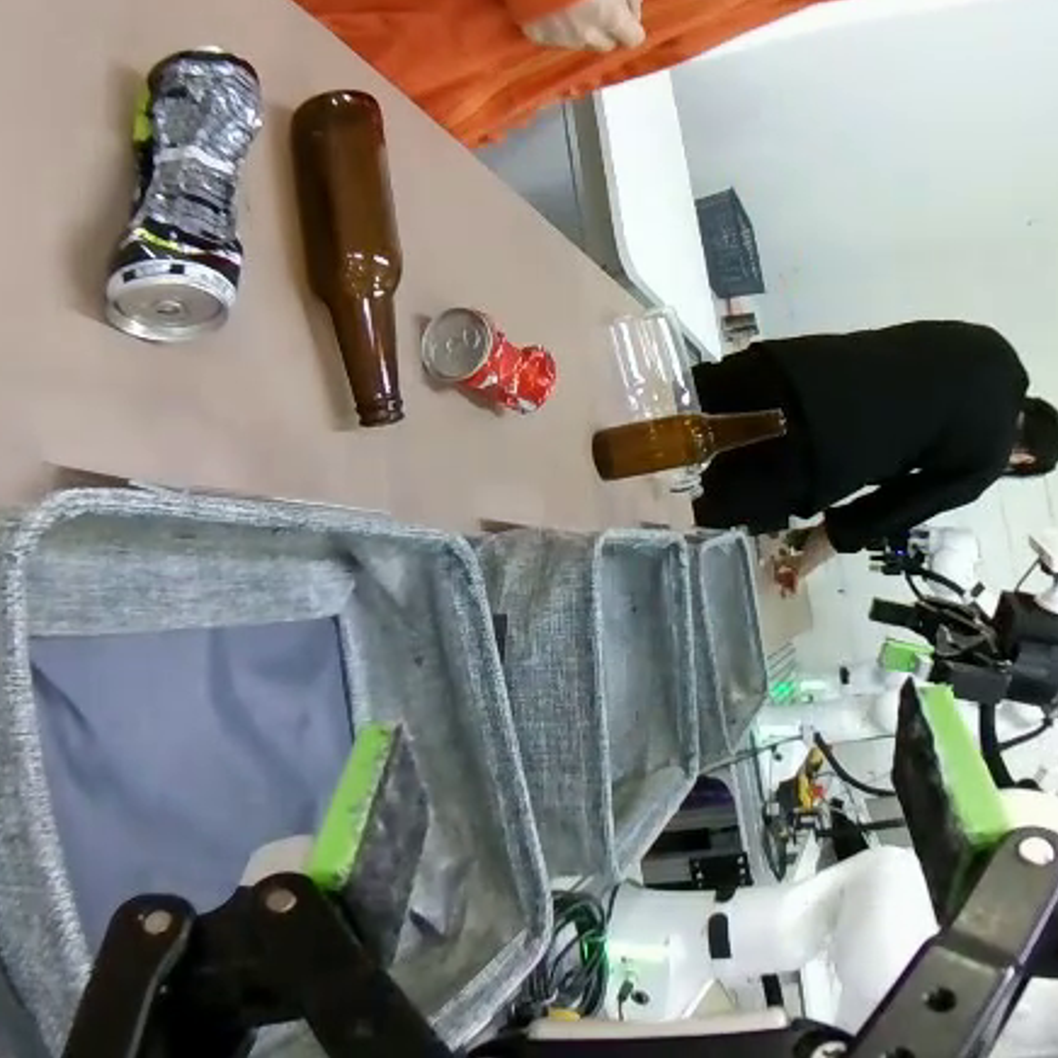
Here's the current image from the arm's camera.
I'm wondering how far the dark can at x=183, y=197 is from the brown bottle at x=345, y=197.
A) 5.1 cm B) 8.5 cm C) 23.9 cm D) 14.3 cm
D) 14.3 cm

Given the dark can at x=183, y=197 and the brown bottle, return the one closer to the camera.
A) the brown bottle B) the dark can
B) the dark can

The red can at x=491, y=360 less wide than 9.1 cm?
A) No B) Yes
B) Yes

